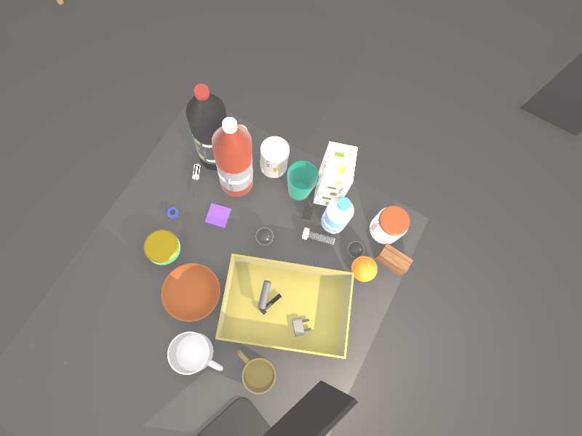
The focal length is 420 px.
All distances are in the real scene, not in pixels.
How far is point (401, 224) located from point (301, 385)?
18.06 inches

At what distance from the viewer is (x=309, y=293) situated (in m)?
1.05

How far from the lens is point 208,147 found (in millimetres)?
1006

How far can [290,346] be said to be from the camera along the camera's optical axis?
1.01 meters

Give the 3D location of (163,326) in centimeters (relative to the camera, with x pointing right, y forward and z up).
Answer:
(-31.0, 100.6, -26.4)

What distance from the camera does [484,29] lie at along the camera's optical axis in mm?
2359

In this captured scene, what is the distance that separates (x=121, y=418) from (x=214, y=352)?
24.6 centimetres

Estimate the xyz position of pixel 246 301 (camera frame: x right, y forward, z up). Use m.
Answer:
(-0.112, 1.037, -0.208)

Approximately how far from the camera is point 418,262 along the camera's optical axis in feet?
6.30

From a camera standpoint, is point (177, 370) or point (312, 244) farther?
point (312, 244)

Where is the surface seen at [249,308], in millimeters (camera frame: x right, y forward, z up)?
(-104, 1032, -225)

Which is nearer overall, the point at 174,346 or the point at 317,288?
the point at 174,346

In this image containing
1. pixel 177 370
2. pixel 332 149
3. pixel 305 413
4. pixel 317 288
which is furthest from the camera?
pixel 317 288

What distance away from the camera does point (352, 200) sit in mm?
1142

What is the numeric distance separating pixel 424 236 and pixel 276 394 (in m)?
1.23

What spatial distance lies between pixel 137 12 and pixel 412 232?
1938 mm

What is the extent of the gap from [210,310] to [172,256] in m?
0.17

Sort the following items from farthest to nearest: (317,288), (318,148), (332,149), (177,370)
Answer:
1. (318,148)
2. (317,288)
3. (332,149)
4. (177,370)

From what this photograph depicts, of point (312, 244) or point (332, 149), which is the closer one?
point (332, 149)

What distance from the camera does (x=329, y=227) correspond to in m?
1.07

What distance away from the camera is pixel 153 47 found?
7.056 feet

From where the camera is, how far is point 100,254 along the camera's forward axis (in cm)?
104.5

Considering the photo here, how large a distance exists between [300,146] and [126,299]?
1255 millimetres
